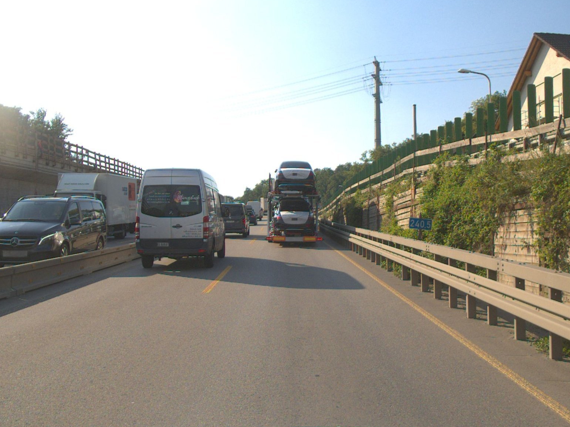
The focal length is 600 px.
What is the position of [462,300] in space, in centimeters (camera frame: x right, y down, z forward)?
(312, 145, 1042)

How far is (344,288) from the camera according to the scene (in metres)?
12.0

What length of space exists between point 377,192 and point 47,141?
2321cm

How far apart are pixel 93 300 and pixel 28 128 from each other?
92.5ft

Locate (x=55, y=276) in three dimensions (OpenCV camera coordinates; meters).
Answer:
(-4.88, 1.28, 12.84)

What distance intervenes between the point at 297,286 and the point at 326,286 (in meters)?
0.60

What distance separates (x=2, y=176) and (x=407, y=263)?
2812cm

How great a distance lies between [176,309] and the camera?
366 inches

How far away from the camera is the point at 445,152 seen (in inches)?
627

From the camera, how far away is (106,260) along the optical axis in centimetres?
1651

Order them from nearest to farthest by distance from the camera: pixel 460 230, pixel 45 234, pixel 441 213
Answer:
pixel 460 230
pixel 441 213
pixel 45 234

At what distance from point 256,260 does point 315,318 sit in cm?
1044

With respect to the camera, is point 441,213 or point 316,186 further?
point 316,186

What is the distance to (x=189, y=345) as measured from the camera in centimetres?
685

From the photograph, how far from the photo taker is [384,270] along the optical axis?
51.6ft

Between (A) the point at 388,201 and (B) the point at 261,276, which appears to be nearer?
(B) the point at 261,276

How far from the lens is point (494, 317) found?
27.2ft

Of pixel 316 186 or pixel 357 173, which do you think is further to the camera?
pixel 357 173

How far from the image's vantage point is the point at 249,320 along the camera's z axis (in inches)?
331

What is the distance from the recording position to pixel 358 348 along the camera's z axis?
6.67 metres

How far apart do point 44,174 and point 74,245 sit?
23.6m

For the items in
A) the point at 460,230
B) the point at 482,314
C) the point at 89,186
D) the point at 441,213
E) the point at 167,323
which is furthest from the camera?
the point at 89,186

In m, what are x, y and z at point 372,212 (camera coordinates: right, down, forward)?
(3.90, -0.04, 26.42)
